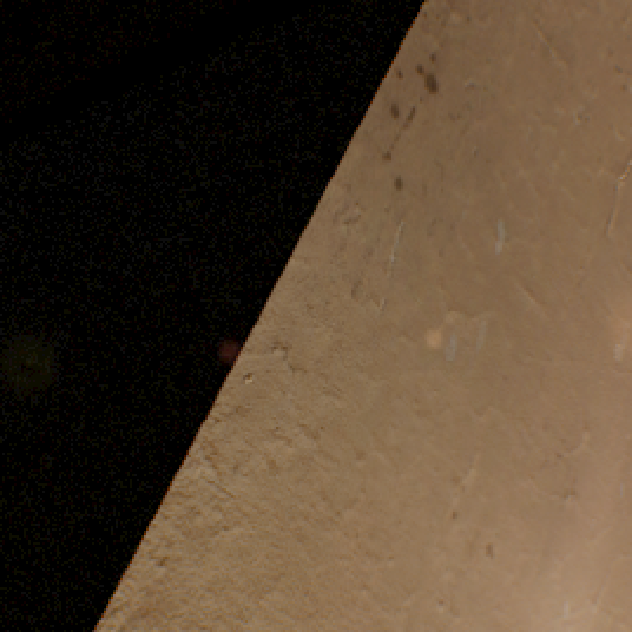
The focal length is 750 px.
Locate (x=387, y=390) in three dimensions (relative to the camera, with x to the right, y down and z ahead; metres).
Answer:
(0.15, 0.16, 1.57)

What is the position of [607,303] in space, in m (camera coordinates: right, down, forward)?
(0.92, -0.04, 2.34)

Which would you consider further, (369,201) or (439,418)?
(439,418)

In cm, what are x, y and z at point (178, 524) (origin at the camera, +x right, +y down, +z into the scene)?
(-22, 33, 120)

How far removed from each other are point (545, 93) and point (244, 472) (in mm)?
1418

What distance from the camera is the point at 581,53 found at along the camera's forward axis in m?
2.26

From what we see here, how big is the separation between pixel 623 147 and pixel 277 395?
1.69 meters

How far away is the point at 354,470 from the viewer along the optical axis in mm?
1494

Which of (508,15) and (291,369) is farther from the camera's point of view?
(508,15)

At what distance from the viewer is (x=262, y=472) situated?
1.33m

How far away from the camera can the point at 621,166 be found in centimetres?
244

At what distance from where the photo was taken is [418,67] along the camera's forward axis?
169cm

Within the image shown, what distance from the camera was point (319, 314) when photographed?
144cm

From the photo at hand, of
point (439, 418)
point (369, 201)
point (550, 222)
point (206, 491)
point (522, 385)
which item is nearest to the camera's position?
point (206, 491)

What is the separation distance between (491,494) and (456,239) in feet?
2.08

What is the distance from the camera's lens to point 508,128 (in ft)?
6.39

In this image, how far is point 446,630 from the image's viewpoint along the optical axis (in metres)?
1.69

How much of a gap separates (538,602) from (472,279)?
2.97 feet

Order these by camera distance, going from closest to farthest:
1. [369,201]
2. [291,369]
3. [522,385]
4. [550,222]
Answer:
[291,369] → [369,201] → [522,385] → [550,222]

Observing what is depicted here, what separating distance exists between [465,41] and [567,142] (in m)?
0.53

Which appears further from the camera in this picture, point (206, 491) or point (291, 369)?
point (291, 369)

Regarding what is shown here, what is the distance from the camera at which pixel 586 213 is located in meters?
2.25

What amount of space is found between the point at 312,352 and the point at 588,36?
1.51m
